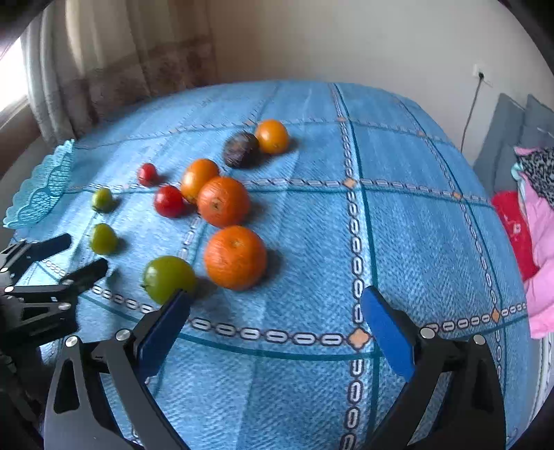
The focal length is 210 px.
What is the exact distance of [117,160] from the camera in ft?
0.835

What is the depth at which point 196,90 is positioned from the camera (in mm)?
434

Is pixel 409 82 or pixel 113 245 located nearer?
pixel 113 245

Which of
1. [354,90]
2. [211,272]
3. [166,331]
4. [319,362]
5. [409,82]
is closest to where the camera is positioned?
[166,331]

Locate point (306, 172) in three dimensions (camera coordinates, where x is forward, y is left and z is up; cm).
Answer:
(19.4, -2.9, 5.2)

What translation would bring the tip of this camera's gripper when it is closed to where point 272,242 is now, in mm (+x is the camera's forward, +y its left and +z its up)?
(22, 3, 26)

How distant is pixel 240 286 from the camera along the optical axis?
120 mm

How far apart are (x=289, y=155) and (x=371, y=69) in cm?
102.5

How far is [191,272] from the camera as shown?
0.405 feet

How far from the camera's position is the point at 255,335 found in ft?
0.370

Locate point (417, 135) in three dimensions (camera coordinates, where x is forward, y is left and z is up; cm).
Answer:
(23.3, -20.2, 13.2)

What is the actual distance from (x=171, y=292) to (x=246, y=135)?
162 mm

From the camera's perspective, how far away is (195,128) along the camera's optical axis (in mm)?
280

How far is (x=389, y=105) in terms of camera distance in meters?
0.294

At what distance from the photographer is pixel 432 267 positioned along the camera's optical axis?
120 millimetres

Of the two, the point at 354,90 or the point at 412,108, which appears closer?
the point at 412,108

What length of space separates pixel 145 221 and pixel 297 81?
1.493 feet

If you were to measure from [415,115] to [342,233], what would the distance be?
1.010ft

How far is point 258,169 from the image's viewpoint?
0.204 metres

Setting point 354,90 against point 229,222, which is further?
point 354,90

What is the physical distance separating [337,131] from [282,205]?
5.51 inches

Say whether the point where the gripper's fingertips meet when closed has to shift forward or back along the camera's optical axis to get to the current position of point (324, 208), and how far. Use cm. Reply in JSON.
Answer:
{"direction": "forward", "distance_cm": 3.6}

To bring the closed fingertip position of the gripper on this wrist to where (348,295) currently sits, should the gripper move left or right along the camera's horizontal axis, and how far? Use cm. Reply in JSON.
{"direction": "right", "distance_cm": 4.4}

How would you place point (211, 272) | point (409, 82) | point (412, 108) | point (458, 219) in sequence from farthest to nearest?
1. point (409, 82)
2. point (412, 108)
3. point (458, 219)
4. point (211, 272)

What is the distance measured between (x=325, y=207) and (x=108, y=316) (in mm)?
197

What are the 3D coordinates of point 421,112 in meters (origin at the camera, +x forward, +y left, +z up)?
(0.290, -0.279, 0.220)

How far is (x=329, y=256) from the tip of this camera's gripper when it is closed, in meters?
0.041
